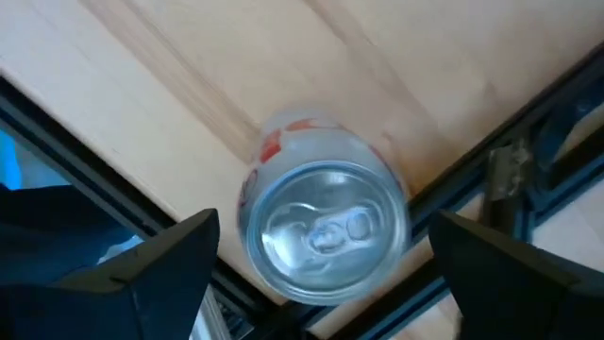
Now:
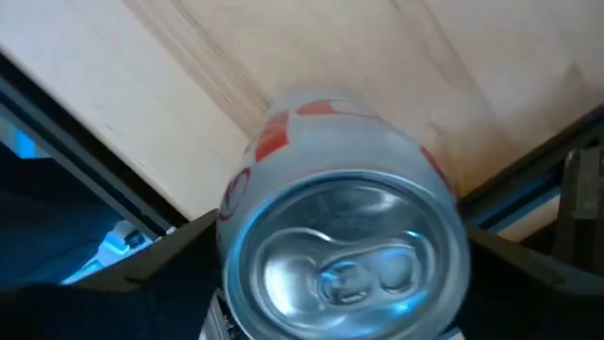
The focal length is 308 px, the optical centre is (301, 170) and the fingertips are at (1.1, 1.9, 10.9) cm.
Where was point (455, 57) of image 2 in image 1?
[397, 79]
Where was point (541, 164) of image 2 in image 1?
[473, 162]
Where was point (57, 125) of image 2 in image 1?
[72, 152]
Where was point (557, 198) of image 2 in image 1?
[483, 192]
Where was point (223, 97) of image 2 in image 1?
[216, 126]
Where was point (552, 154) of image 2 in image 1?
[481, 154]
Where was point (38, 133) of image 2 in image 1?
[55, 160]
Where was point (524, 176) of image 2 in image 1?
[460, 173]
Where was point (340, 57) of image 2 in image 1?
[308, 84]
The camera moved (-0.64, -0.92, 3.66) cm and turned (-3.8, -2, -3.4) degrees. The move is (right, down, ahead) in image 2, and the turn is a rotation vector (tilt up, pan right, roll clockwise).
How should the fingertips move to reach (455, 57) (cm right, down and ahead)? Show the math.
Match in image 1: (397, 79)
Lens distortion: small
With the camera's turn undone = (397, 79) rotated by (3.8, 2, 3.4) degrees = (417, 62)
Shift in x = 417 - 455 = -38 px
Pixels from centre = 417 - 301 = 116 px
Depth = (focal length * move right - pixels from centre * move ahead) / shift = (308 * (-0.64) - 116 * 3.66) / (-38) = (-197.12 - 424.56) / (-38) = -621.68 / (-38) = 16.4 cm
Right of the camera = (x - centre x) * depth / focal length = (455 - 301) * 16.4 / 308 = 8.2 cm
Down from the camera = (y - centre y) * depth / focal length = (57 - 170) * 16.4 / 308 = -6.0 cm
From the fingertips = (right, down, depth) - fingertips = (8.2, -6.0, 16.4) - (1.1, 1.9, 10.9) = (7.1, -7.9, 5.5) cm
Between the fingers? no
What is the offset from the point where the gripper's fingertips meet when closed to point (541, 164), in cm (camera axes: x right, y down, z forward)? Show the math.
Match in image 1: (473, 162)
Lens distortion: small
With the camera's turn undone = (473, 162) rotated by (3.8, 2, 3.4) degrees = (489, 152)
Shift in x = 489 - 541 = -52 px
Pixels from centre = 489 - 301 = 188 px
Depth = (focal length * move right - pixels from centre * move ahead) / shift = (308 * (-0.64) - 188 * 3.66) / (-52) = (-197.12 - 688.08) / (-52) = -885.2 / (-52) = 17.0 cm
Right of the camera: about 13.4 cm
Down from the camera: about -0.3 cm
From the fingertips = (right, down, depth) - fingertips = (13.4, -0.3, 17.0) - (1.1, 1.9, 10.9) = (12.3, -2.2, 6.1) cm
Between the fingers? no
